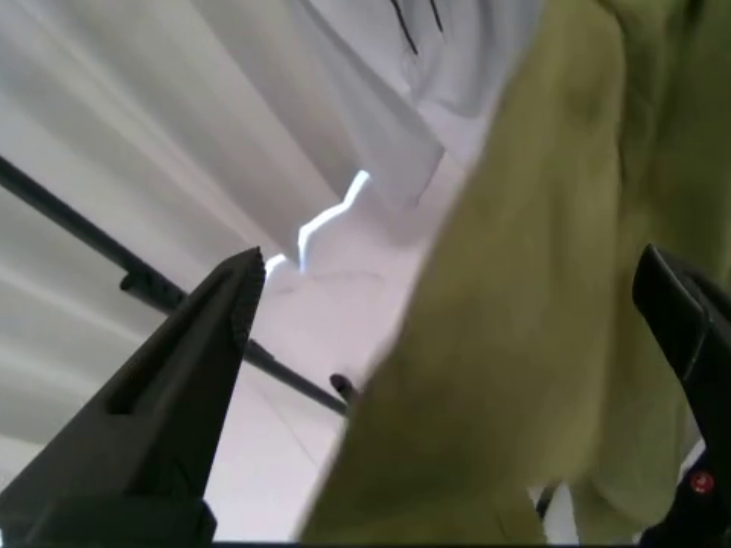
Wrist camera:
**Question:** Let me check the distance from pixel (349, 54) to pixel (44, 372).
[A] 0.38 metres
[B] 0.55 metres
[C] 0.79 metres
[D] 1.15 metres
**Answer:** D

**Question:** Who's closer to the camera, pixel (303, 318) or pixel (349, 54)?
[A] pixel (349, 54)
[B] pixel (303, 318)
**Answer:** A

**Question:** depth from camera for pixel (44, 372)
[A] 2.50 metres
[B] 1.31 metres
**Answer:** B

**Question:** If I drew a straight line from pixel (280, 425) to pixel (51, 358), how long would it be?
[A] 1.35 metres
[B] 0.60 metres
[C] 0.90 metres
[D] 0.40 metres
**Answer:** B

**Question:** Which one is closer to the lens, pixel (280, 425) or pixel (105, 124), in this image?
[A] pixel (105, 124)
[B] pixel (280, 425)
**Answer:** A

